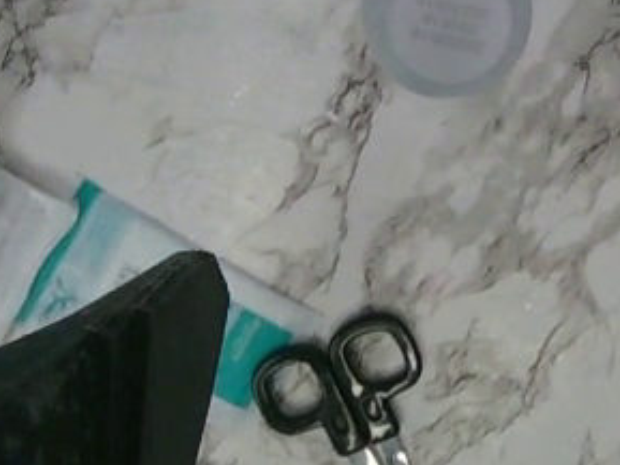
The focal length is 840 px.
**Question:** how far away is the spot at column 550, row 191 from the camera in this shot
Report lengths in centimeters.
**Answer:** 29.2cm, roughly.

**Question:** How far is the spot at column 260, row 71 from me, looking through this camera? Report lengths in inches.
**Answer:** Maybe 11.7in.

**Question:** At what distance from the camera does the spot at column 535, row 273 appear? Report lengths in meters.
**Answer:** 0.301m.

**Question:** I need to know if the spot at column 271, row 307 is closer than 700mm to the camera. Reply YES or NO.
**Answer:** YES

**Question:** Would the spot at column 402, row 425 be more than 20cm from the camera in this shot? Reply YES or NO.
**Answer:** YES

